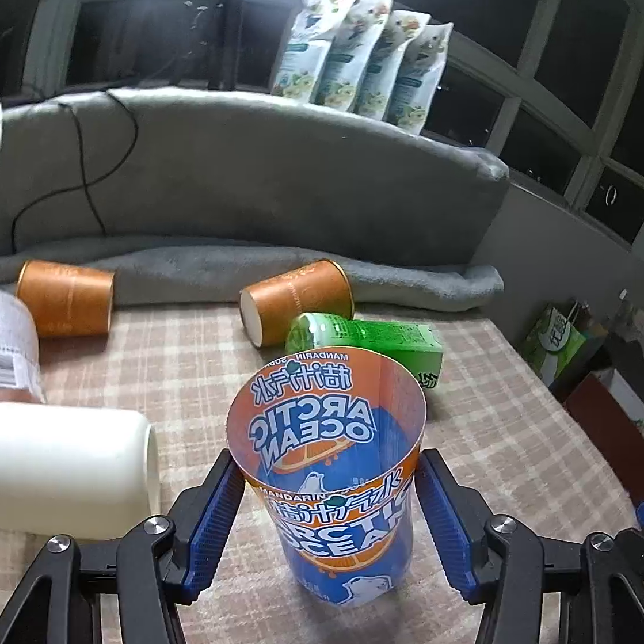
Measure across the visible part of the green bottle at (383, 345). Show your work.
Actual size ≈ 12.6 cm
Edges: (291, 322), (441, 360)
Apparent size = √((441 - 291)² + (360 - 322)²) = 155 px
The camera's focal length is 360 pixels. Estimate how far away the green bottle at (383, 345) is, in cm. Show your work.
Distance from the camera = focal length · actual size / apparent size = 360 · 12.6 / 155 = 29.3 cm
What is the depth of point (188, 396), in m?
0.256
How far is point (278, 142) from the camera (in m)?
0.293
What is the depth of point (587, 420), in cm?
61.2
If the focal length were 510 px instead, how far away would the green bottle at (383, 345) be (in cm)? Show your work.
Distance from the camera = focal length · actual size / apparent size = 510 · 12.6 / 155 = 41.5 cm
